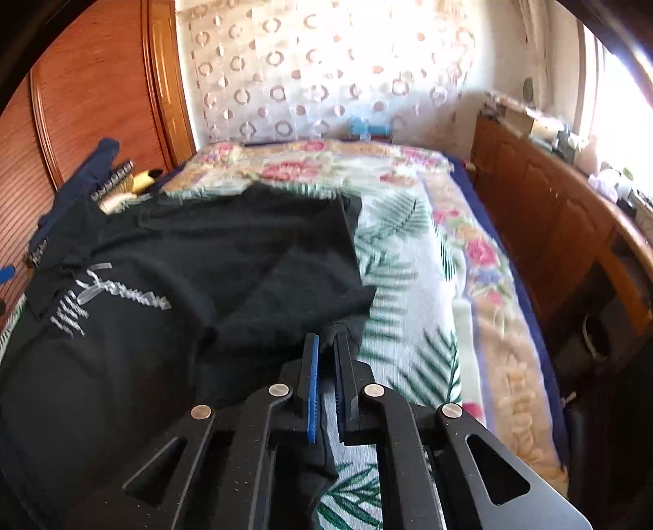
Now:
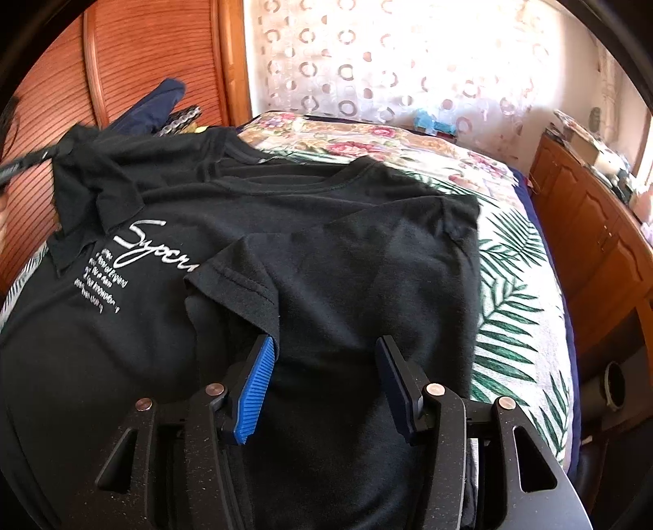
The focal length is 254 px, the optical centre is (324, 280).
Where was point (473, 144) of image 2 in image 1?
[410, 139]
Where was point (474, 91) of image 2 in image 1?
[403, 88]
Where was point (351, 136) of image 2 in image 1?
[284, 156]
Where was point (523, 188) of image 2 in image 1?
[461, 172]
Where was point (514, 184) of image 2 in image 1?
[450, 171]
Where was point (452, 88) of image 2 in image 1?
[380, 89]
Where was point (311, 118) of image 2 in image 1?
[247, 145]
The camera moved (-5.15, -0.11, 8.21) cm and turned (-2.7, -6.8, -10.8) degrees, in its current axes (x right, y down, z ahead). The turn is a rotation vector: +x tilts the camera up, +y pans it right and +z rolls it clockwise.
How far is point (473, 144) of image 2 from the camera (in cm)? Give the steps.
Match in image 1: (410, 139)
Lens distortion: too large to triangulate
Depth by eye ≈ 136.5 cm
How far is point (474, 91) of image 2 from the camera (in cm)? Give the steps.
Match in image 1: (403, 88)
Lens distortion: too large to triangulate
Depth by eye ≈ 109.5 cm
